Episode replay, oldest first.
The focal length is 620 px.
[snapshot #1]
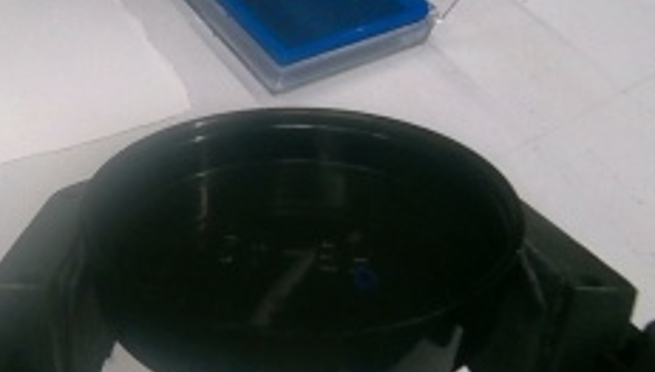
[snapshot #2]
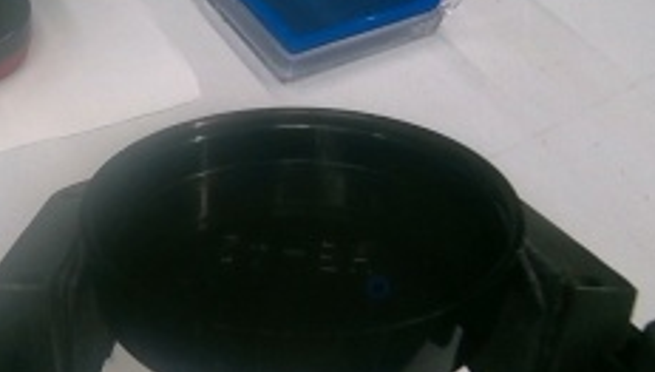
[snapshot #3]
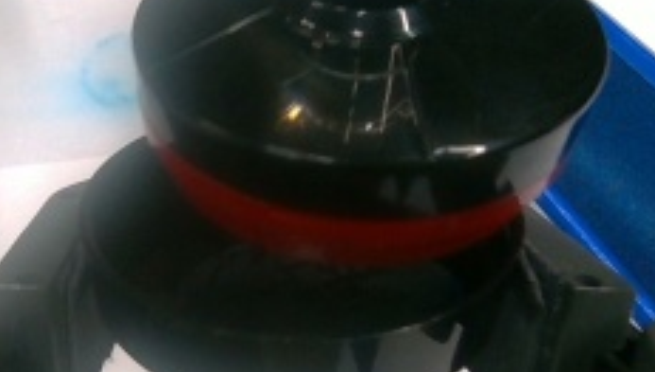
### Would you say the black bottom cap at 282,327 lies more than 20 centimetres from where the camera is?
No

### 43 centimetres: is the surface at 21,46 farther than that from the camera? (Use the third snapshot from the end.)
No

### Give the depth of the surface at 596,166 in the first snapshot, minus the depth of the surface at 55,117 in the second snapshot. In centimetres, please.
6.6

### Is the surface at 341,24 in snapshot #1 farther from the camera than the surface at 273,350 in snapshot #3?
Yes

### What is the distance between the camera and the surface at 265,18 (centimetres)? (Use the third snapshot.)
7.5

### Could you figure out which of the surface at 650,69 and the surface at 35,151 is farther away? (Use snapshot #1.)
surface at 650,69

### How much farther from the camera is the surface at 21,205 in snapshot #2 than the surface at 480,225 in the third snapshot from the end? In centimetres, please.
7.2

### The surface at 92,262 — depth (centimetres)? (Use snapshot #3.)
8.1

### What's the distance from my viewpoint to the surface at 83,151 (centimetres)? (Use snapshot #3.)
19.2

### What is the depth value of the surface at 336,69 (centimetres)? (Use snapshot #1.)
26.0

